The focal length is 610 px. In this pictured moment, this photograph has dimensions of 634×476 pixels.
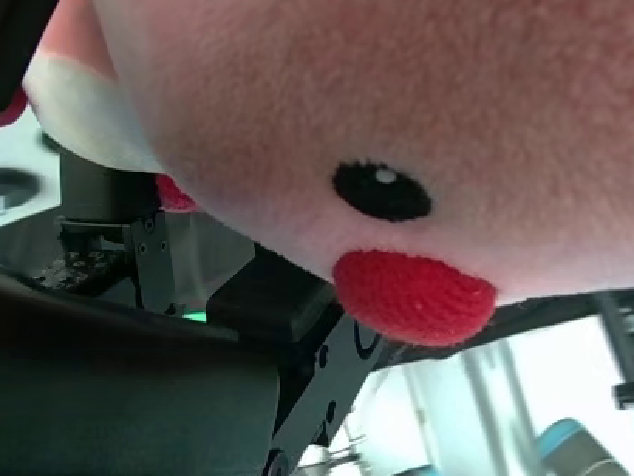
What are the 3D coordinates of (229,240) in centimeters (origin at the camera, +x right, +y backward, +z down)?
(-12.4, -86.2, 0.3)

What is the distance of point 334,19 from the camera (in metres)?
0.060

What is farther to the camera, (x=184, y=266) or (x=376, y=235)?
(x=184, y=266)

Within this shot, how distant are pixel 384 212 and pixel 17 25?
5.2 cm

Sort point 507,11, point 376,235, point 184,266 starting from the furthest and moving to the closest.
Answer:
point 184,266, point 376,235, point 507,11

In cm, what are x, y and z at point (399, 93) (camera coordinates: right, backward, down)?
(0.9, -6.3, -1.5)

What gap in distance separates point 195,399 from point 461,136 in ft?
0.140

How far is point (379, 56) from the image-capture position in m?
0.061

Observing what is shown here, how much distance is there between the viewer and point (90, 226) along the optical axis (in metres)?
0.125

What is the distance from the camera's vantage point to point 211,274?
86.3 cm

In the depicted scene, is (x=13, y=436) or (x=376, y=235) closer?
(x=13, y=436)

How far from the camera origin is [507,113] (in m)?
0.061

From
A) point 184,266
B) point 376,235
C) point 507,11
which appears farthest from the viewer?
point 184,266

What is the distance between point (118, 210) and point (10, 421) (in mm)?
72

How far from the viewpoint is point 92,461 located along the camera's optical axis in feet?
0.205

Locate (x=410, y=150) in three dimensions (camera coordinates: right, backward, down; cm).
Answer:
(1.0, -6.7, -1.0)

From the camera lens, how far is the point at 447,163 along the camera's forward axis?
67 millimetres

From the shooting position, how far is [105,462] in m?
0.064

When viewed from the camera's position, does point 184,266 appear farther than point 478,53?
Yes

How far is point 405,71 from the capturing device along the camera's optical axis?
0.061 metres
